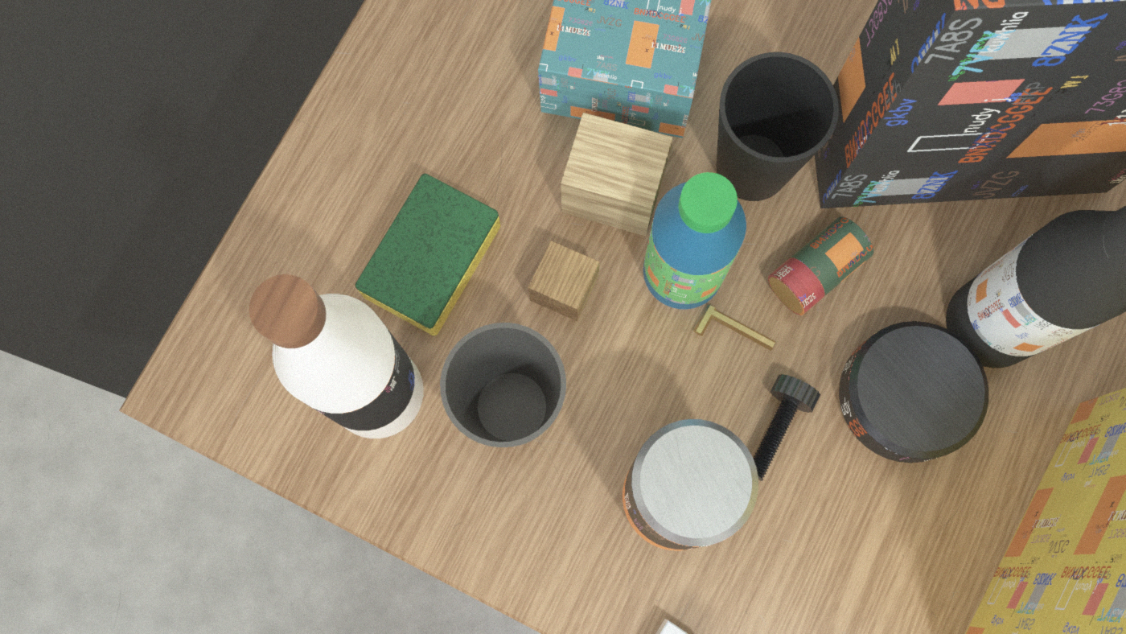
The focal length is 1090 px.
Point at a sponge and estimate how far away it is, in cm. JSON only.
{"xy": [429, 254], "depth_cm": 69.2}
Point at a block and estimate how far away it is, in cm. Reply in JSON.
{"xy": [564, 281], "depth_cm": 68.1}
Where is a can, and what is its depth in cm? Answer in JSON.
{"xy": [690, 486], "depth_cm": 56.4}
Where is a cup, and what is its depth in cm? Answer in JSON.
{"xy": [503, 384], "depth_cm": 69.7}
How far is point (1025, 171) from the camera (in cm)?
67.6
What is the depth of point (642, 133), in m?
0.678
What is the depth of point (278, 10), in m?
1.028
